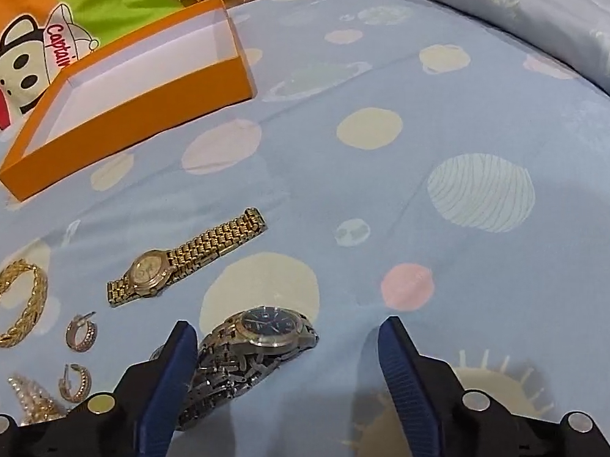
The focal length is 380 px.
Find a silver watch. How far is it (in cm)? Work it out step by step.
Position in the image: (250, 344)
Opposite edges: (213, 329), (251, 387)
Apparent size = √((251 − 213)² + (387 − 329)²) = 69 px
Real size ≈ 2.4 cm
Distance from the camera = focal length × real size ÷ apparent size = 380 × 2.4 ÷ 69 = 13.2 cm
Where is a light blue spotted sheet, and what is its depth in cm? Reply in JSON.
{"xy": [433, 173], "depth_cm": 15.8}
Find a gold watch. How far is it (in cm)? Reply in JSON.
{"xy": [155, 269], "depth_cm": 16.0}
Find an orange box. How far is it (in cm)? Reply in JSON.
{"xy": [118, 93], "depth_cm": 31.7}
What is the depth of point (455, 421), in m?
0.071
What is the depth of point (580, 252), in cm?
11.5
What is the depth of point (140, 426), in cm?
7.1
